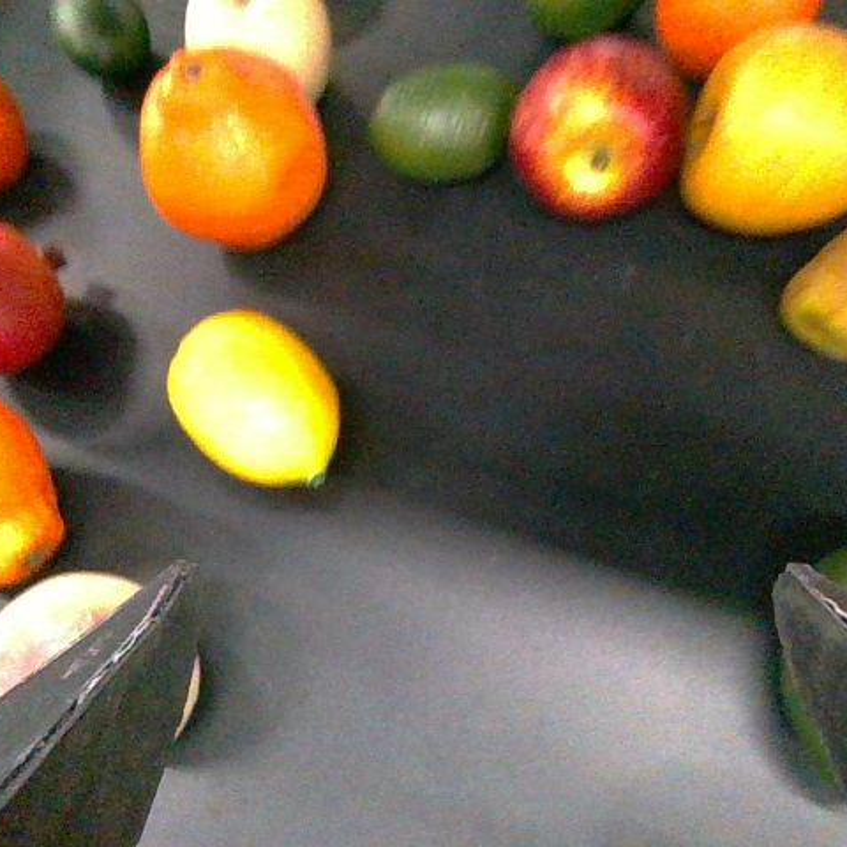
[request] Determine whether the green fruit @ x=443, y=115 or the lemon @ x=254, y=397 is closer to the camera. Format: JSON
[reply] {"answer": "lemon"}
[request] What gripper opening do I need for the lemon @ x=254, y=397 (cm)? Format: JSON
[reply] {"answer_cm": 7.9}
[request] In this picture, how far from the camera is the larger yellow oval fruit @ x=791, y=131 (cm)? Format: JSON
[reply] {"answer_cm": 28.4}
